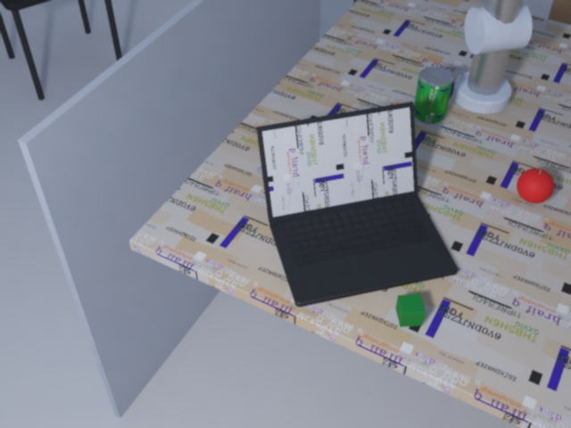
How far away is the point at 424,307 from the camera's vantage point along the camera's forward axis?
121.8 cm

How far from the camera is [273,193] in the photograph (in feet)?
4.517

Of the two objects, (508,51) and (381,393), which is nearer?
(508,51)

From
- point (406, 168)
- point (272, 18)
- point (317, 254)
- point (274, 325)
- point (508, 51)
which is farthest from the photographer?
point (274, 325)

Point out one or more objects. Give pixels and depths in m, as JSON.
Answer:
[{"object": "laptop", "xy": [349, 204], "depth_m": 1.420}, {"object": "cube", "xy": [410, 310], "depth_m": 1.213}]

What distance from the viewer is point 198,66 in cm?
175.8

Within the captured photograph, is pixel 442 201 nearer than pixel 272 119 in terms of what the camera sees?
Yes

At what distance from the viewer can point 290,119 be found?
5.364ft

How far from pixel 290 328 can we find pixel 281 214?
37.76 inches

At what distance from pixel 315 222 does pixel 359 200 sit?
10.3cm

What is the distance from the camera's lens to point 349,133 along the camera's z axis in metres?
1.372

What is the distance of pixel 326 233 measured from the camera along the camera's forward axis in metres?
1.373

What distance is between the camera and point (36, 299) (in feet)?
7.755

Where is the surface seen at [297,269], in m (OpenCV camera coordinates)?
(0.022, 0.102, 1.311)

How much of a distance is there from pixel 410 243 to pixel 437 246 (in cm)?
5.0

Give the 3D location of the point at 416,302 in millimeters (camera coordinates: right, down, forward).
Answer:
(223, 152, 1224)

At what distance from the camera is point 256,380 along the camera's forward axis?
2.152 metres

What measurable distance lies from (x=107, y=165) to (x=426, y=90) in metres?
0.716
